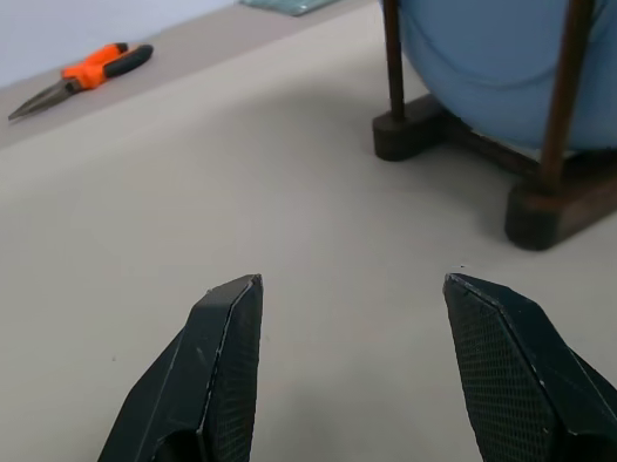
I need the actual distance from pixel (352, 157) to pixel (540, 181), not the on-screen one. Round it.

4 in or so.

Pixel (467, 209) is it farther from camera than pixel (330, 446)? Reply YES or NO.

YES

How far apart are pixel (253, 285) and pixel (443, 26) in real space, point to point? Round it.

I get 6 in.

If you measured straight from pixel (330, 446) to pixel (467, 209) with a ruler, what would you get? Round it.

Estimated: 5 in.

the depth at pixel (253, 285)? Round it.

The depth is 4 in.

